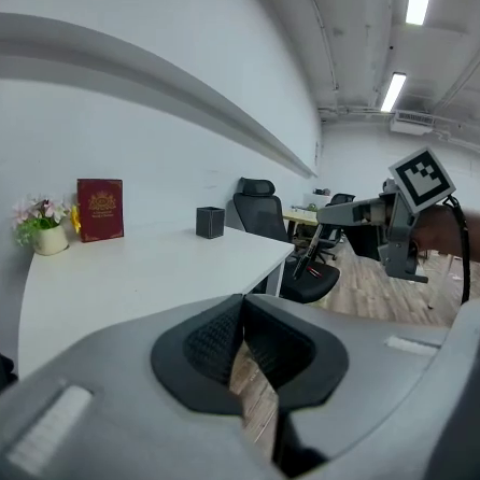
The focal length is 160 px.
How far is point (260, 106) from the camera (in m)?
1.117
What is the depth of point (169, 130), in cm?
72.2
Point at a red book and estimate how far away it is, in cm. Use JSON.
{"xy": [99, 209], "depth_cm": 46.0}
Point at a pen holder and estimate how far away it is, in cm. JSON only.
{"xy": [210, 222], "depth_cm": 62.6}
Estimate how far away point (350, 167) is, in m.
3.639
